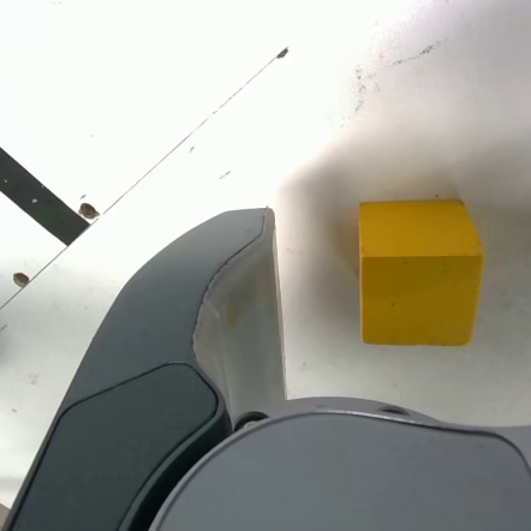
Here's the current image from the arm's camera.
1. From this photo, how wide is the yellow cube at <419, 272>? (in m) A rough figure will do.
I'd put it at 0.04 m.
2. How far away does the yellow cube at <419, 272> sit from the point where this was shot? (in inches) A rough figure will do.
Approximately 6 in.
